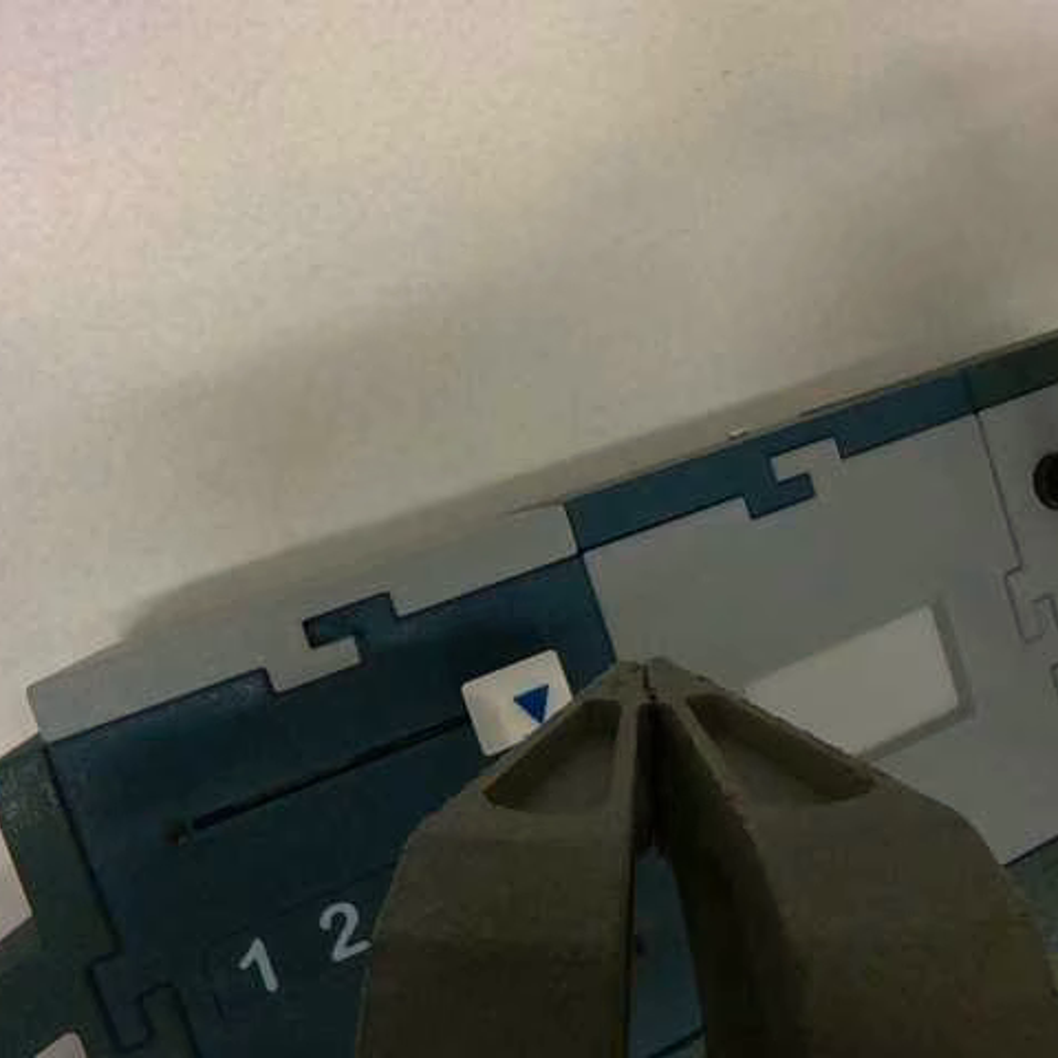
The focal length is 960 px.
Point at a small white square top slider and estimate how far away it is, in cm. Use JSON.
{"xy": [516, 695], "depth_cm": 17.0}
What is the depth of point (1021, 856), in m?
0.216
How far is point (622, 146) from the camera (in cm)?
28.3
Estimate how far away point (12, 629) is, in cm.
23.3
